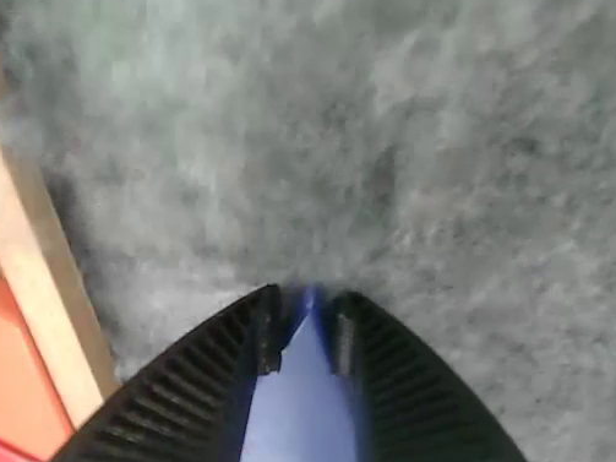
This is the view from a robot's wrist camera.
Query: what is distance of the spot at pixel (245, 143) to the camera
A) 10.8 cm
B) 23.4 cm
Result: A) 10.8 cm
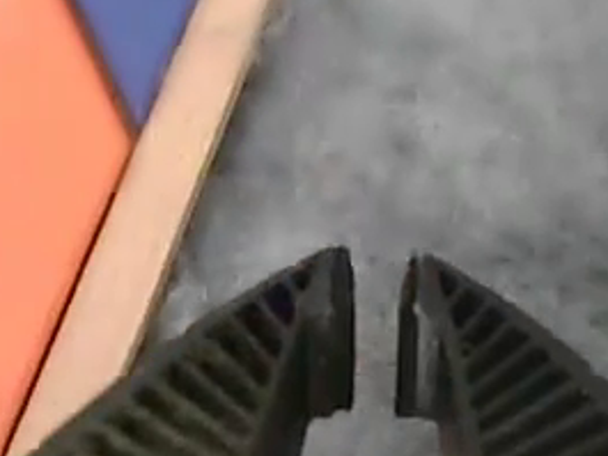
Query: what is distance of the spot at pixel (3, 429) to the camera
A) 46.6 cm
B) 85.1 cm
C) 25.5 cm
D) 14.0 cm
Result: D) 14.0 cm
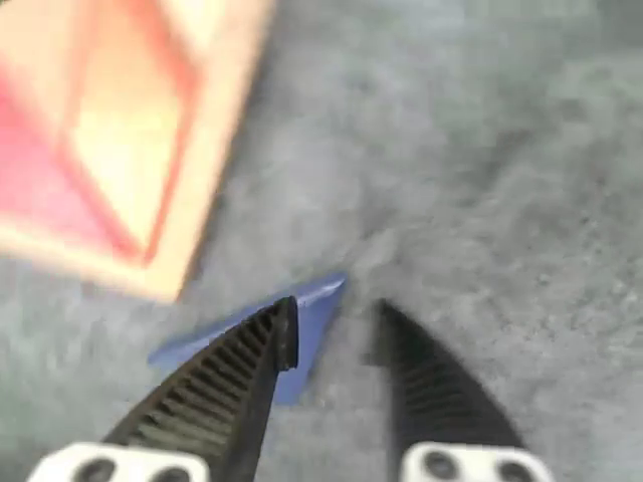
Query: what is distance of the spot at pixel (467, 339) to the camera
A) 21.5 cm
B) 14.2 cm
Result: B) 14.2 cm
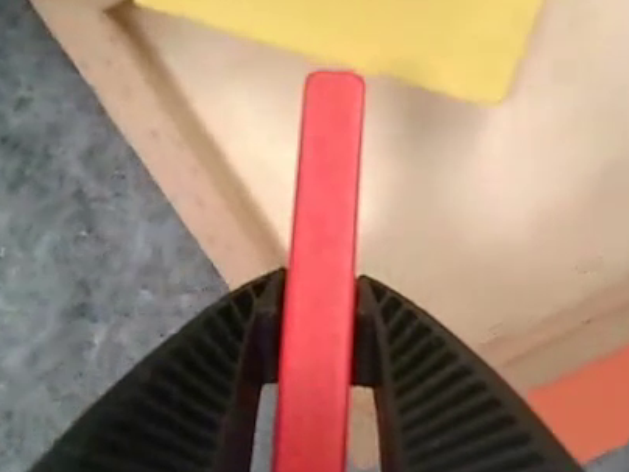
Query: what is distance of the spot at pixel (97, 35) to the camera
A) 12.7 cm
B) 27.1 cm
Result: A) 12.7 cm
